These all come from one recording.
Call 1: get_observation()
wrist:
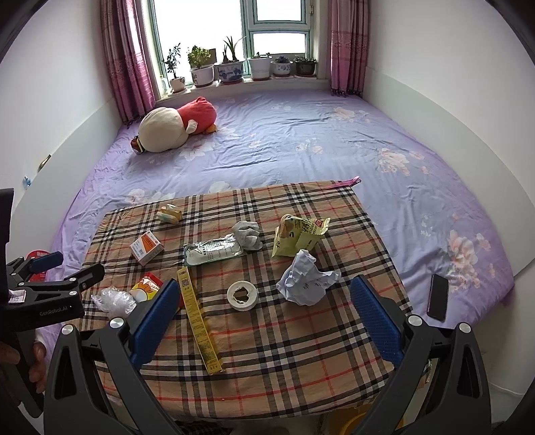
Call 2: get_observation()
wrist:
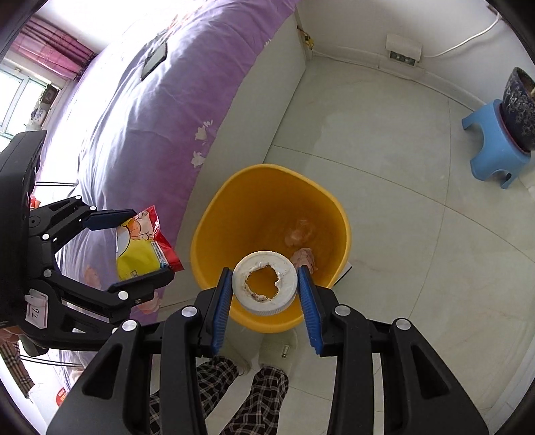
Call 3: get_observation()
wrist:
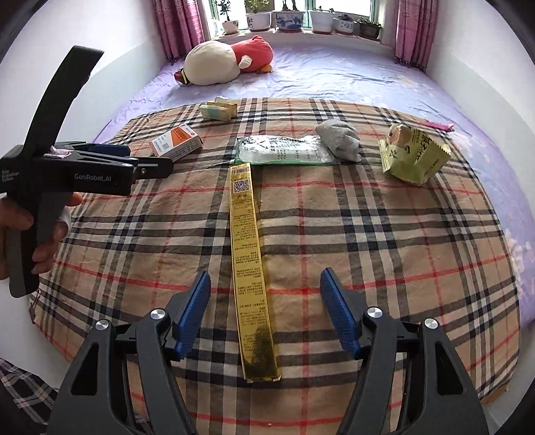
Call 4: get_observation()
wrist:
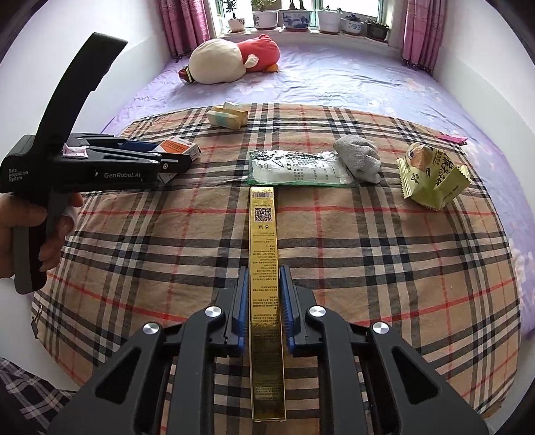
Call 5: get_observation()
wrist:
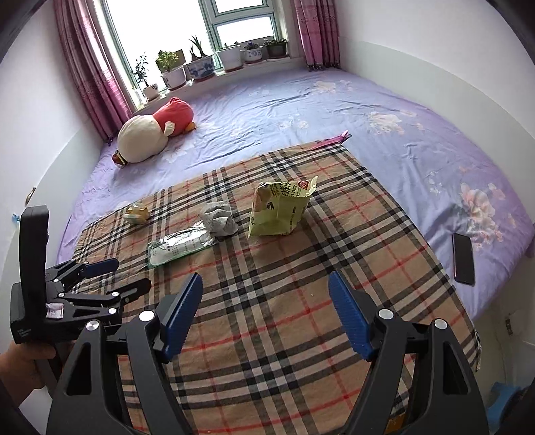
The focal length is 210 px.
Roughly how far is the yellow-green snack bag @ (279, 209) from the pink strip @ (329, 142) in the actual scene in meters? 0.199 m
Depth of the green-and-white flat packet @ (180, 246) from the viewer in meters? 0.229 m
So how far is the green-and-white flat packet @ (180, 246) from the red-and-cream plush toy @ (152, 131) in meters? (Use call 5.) 0.975 m
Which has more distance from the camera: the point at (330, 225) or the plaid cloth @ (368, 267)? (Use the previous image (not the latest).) The point at (330, 225)
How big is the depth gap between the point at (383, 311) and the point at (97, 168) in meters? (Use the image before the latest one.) 0.022 m
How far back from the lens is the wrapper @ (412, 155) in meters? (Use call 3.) 0.152 m
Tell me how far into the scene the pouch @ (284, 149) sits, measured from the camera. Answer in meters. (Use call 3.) 0.178 m
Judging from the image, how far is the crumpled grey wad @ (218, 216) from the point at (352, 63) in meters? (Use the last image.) 1.721 m
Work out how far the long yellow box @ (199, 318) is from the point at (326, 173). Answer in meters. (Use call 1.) 0.757 m
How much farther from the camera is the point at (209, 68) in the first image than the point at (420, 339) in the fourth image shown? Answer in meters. 1.228 m
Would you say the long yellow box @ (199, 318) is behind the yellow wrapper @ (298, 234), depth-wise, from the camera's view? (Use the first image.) No
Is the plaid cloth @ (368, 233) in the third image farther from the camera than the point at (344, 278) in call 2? No
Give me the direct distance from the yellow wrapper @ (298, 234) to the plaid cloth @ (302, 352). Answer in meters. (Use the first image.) 0.164 m
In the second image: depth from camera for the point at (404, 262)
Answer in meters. 0.520 m
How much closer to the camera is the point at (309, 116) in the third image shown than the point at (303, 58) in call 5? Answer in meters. 1.135 m
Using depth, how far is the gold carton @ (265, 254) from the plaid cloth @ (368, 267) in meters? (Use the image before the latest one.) 0.072 m
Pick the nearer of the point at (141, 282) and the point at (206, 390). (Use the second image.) The point at (141, 282)
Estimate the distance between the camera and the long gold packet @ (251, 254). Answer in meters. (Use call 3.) 0.123 m
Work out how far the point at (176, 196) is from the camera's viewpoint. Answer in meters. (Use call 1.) 0.771 m
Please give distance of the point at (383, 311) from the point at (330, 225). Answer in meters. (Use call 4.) 0.073 m
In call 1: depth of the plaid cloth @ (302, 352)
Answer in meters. 0.202 m
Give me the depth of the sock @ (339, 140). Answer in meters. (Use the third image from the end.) 0.168 m
